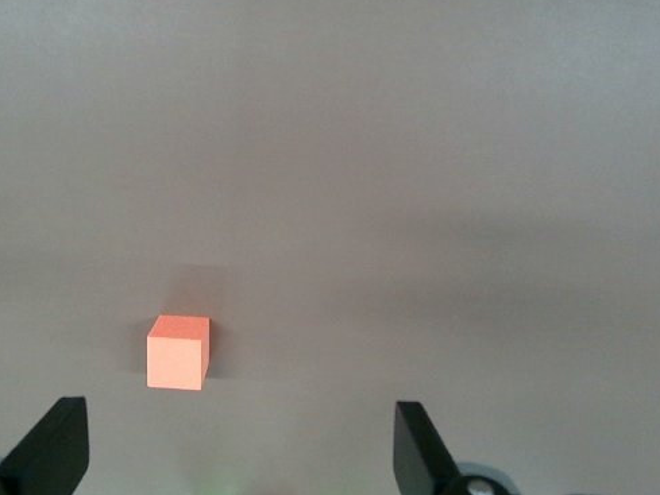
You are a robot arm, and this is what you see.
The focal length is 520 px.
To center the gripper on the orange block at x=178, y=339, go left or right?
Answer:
left
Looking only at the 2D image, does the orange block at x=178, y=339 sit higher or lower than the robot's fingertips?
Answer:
higher
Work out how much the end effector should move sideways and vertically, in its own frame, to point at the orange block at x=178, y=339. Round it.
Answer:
left 10 cm, down 12 cm
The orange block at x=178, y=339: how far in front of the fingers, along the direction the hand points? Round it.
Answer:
40 cm
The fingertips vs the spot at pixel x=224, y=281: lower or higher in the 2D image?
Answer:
lower
